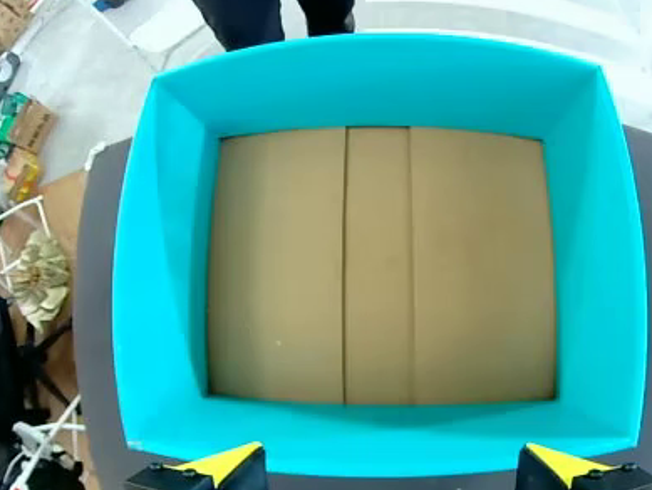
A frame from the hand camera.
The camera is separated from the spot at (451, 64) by 0.247 metres.
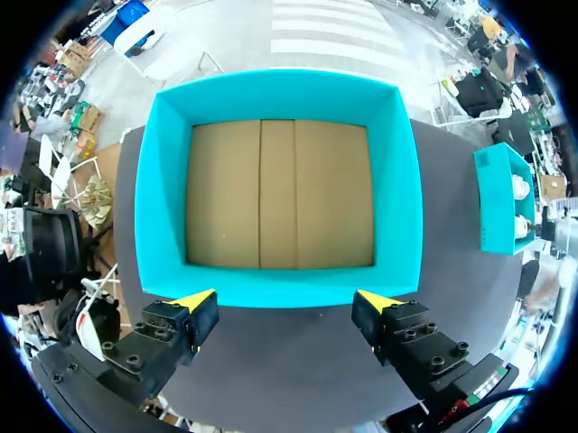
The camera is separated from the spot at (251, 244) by 0.329 metres.
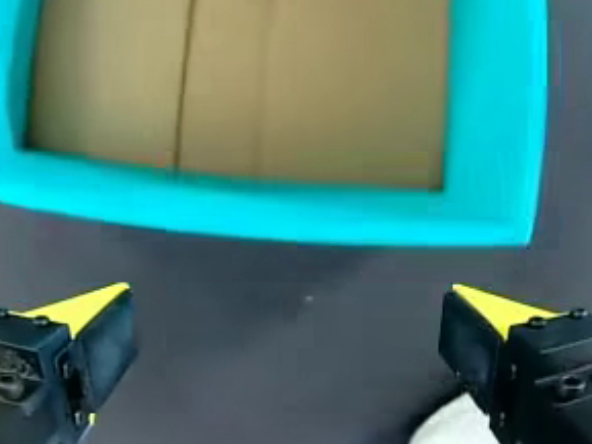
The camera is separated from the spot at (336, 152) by 0.329 metres.
